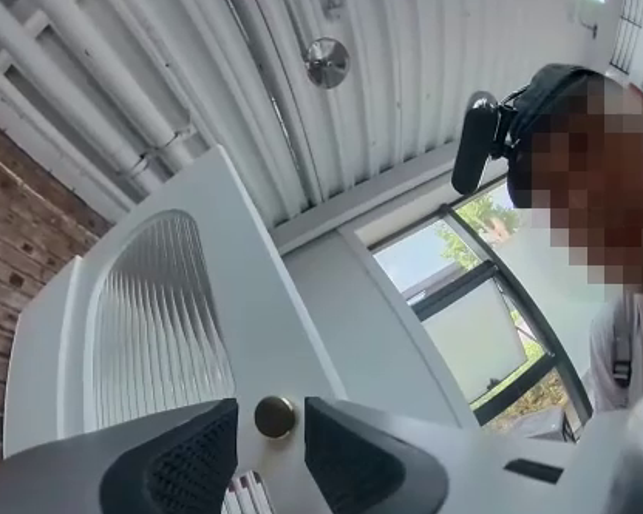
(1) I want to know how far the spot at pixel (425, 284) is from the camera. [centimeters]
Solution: 183.5 centimeters
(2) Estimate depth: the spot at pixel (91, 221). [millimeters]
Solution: 642 millimeters
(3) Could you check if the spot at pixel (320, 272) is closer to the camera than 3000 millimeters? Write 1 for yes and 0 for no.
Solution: 1
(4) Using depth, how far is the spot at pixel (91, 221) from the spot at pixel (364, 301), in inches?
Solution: 59.1 inches
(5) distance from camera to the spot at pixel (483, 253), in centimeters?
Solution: 179.2 centimeters
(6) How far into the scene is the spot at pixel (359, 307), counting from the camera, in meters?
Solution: 1.473 meters
